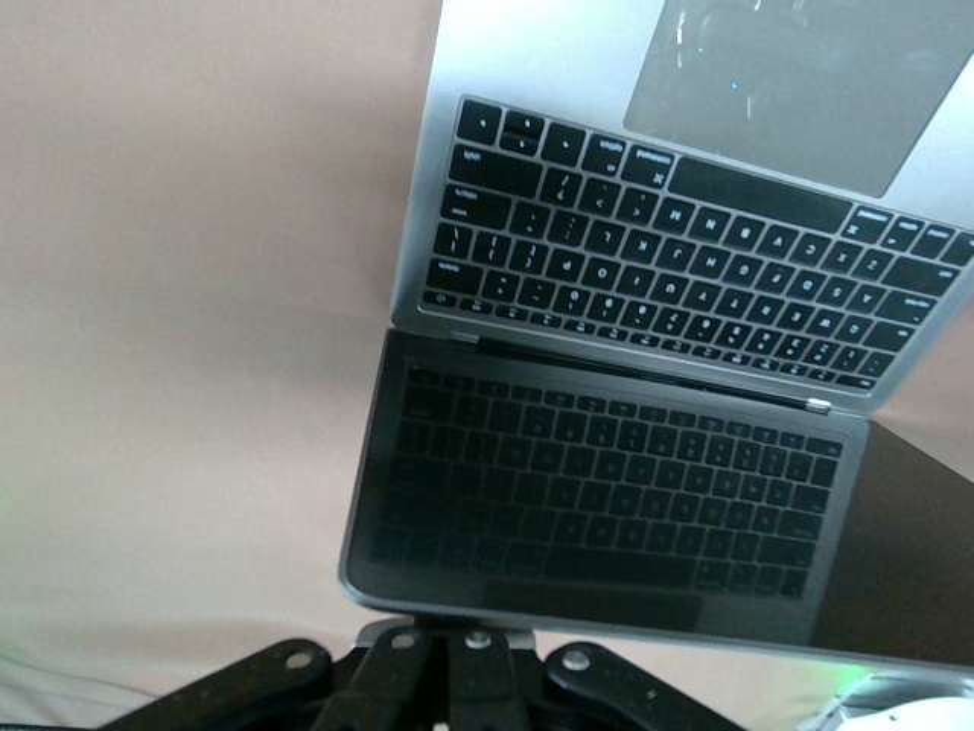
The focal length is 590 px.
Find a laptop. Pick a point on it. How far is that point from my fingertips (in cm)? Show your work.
Where the fingertips would meet: at (454, 595), depth ~ 16.4 cm
Laptop: at (688, 239), depth ~ 28.8 cm
Ahead = object depth - fingertip depth = 28.8 - 16.4 = 12.4 cm
Right of the fingertips ~ 10.7 cm
Down from the fingertips ~ -12.7 cm
Total distance = sqrt(ahead**2 + right**2 + down**2) = sqrt(12.4**2 + 10.7**2 + (-12.7)**2) = 20.7 cm
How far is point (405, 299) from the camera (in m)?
0.298
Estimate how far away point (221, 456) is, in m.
0.359
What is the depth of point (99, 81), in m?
0.240
